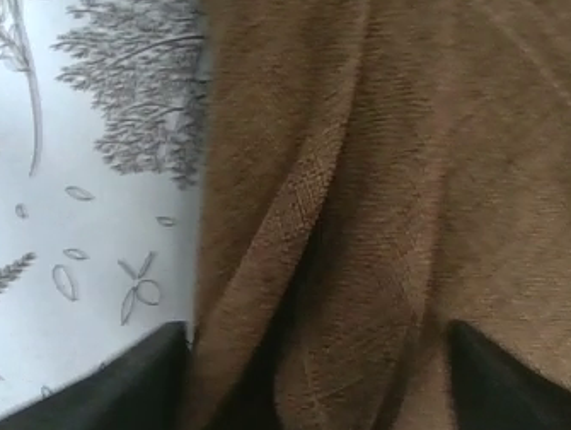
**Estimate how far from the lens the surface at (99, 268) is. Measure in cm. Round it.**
17cm

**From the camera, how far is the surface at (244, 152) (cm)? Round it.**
13cm

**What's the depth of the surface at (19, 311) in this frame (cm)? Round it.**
17cm

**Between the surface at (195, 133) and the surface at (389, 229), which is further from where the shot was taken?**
The surface at (195, 133)

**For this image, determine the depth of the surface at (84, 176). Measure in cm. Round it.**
16cm

